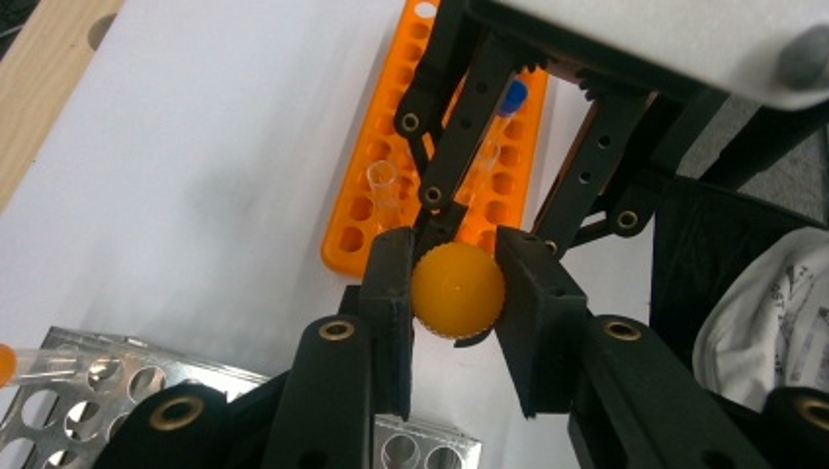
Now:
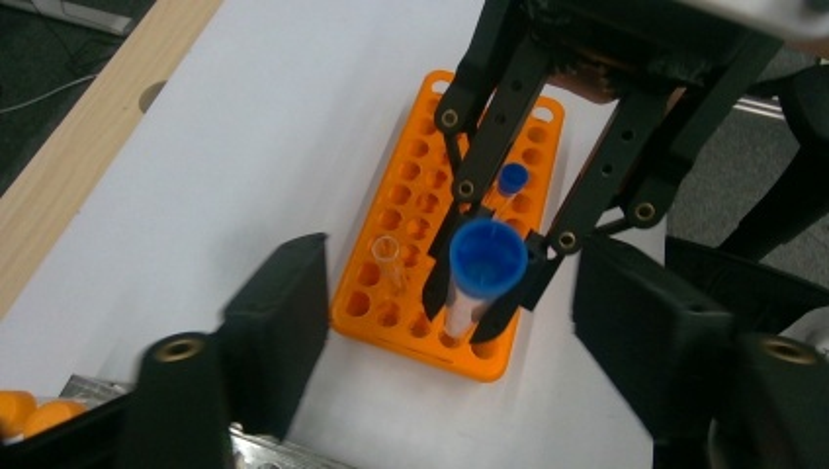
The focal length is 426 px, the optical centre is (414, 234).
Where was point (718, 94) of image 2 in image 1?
moved
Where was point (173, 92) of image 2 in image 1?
[125, 26]
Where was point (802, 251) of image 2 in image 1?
[771, 183]
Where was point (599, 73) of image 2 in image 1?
moved
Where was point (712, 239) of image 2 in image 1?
[692, 172]
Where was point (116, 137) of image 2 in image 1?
[67, 78]
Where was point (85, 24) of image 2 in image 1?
out of view
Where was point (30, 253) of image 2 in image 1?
out of view
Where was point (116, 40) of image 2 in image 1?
out of view
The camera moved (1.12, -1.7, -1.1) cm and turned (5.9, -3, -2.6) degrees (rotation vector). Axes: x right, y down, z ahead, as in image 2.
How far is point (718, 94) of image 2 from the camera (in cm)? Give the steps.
Same point in image 1: it moved, so can't triangulate
Estimated depth ≈ 11.1 cm
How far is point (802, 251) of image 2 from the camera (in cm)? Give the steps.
Same point in image 1: (771, 183)
Lens distortion: small
Corrected for the turn = (771, 183) rotated by (-5.9, 3, 2.6) degrees = (810, 243)
Parallax in x = 810 − 802 = 8 px, too small to triangulate
Estimated depth ≈ 110.1 cm
